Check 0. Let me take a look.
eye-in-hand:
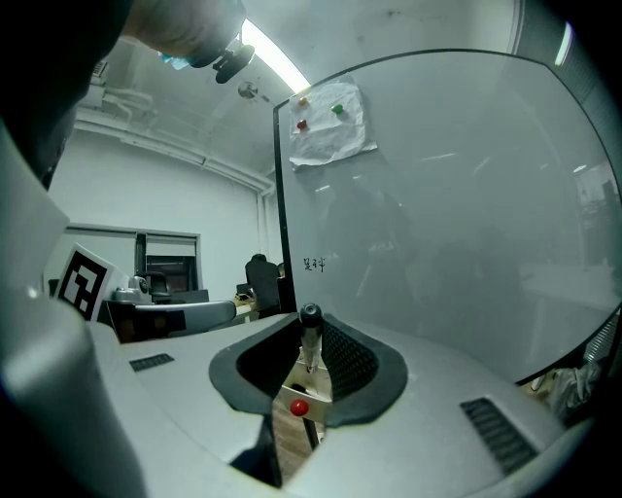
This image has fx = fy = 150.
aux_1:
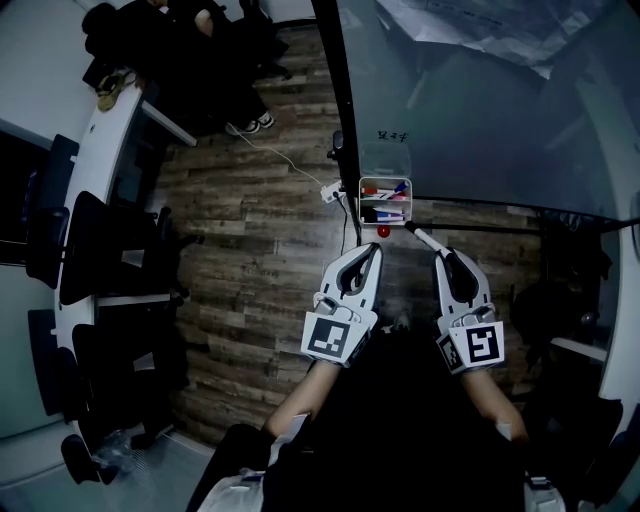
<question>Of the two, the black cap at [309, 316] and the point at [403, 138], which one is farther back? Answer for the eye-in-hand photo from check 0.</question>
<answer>the point at [403, 138]</answer>
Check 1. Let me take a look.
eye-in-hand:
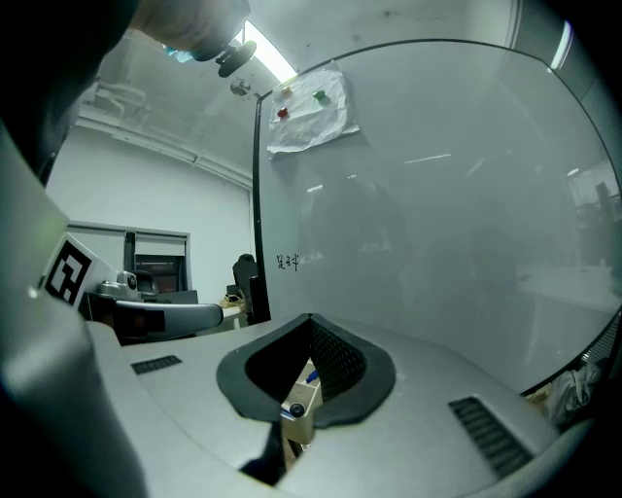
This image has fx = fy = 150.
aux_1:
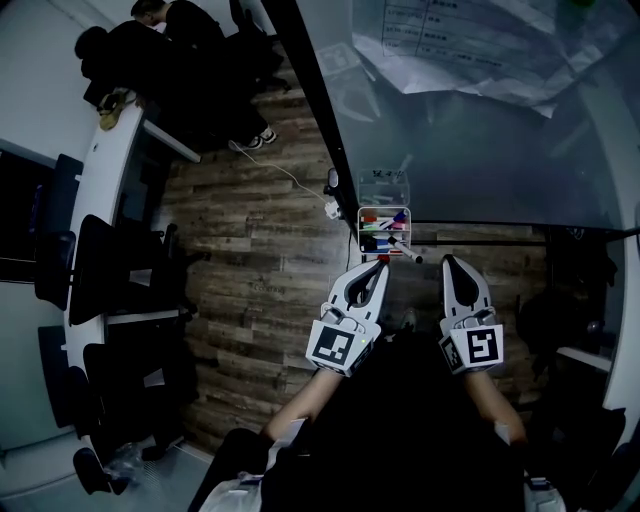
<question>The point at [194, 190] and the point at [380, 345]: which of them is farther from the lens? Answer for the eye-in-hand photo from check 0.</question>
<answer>the point at [194, 190]</answer>
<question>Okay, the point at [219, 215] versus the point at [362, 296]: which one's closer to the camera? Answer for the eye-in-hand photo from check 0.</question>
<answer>the point at [362, 296]</answer>
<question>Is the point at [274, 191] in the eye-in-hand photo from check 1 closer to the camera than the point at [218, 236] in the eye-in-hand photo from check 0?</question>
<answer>yes</answer>
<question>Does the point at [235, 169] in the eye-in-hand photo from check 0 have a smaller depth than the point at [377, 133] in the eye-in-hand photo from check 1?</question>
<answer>no</answer>
